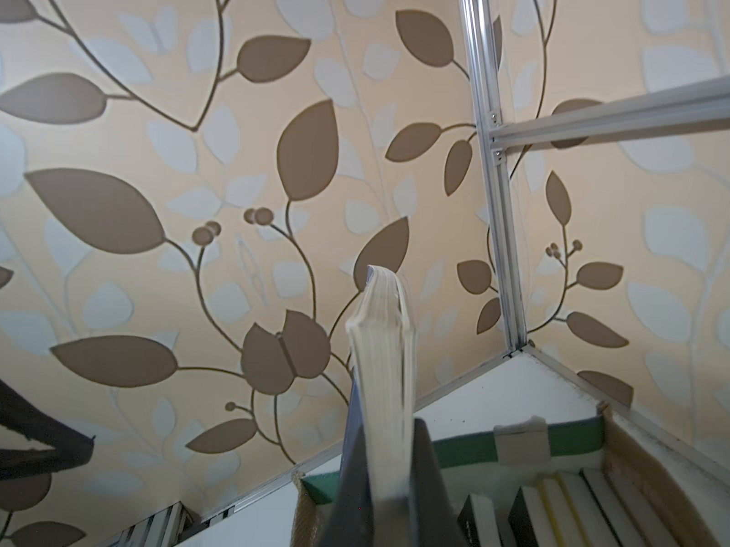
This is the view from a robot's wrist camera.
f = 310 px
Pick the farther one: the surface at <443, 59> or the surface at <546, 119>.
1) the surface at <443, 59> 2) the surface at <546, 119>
1

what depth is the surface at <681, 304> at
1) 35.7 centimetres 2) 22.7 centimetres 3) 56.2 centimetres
1

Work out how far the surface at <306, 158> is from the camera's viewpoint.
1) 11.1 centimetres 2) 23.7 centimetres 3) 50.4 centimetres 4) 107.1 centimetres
3

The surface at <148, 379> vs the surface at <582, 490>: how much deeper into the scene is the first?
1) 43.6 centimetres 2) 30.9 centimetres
2

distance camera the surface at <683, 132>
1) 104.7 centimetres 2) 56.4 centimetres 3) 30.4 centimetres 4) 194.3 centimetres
3

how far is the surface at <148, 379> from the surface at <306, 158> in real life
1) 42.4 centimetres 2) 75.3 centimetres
1

